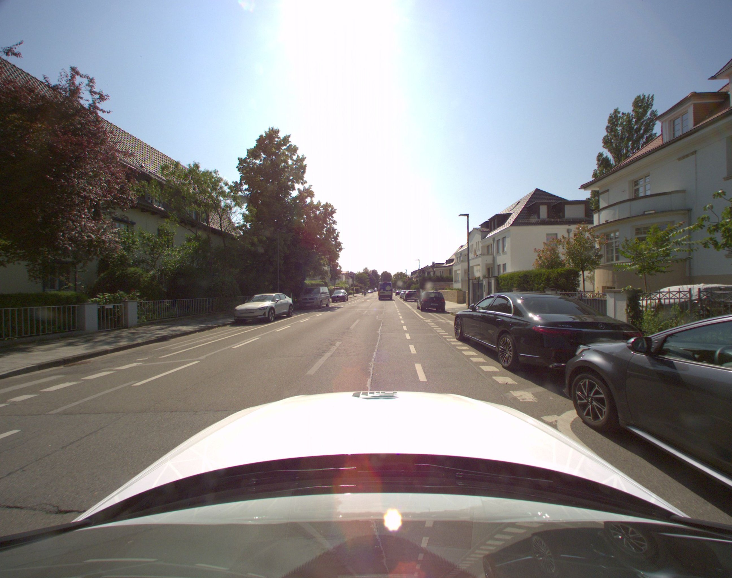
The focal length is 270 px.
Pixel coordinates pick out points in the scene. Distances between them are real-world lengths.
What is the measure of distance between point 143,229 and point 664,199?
27.5m

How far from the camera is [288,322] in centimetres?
1302

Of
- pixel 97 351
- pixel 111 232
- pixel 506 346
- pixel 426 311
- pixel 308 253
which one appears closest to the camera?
pixel 506 346

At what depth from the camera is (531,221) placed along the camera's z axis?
29375mm

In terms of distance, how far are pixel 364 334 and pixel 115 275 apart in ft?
43.2

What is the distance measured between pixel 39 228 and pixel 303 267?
2043 cm

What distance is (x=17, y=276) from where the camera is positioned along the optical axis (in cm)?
1246

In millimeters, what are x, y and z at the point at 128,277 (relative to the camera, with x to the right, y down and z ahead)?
(-12080, -497, 13618)

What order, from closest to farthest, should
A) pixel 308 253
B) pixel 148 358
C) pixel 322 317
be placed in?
pixel 148 358, pixel 322 317, pixel 308 253

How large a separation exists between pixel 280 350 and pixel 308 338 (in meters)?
1.73

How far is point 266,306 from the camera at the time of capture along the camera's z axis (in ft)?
45.0

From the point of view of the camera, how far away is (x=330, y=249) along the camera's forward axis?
27205mm

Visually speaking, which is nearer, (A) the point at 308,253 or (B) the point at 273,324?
(B) the point at 273,324

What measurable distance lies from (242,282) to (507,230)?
88.7 ft

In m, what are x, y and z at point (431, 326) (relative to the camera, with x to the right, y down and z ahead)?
(2.52, 1.59, 11.43)

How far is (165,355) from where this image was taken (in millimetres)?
6761

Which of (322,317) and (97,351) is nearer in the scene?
(97,351)

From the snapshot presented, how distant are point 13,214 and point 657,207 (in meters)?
23.7

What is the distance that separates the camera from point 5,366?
5.81 m

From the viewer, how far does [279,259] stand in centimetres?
2497

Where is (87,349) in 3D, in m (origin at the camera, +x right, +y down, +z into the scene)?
(-7.54, 1.64, 7.29)

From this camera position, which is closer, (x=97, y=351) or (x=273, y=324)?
(x=97, y=351)

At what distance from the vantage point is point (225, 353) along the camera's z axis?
22.3 feet
